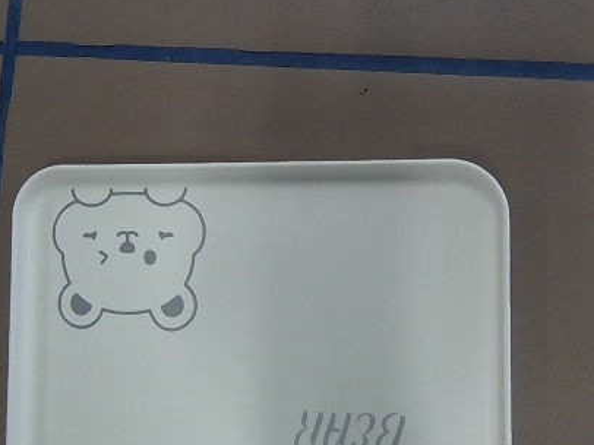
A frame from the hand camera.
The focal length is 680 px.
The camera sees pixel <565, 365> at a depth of 15.2 inches.
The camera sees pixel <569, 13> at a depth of 15.5 inches.
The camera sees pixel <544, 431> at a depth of 15.2 inches.
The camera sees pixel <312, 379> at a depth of 16.2 inches.
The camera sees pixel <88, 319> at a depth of 17.3 inches.
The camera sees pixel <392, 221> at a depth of 15.9 inches.
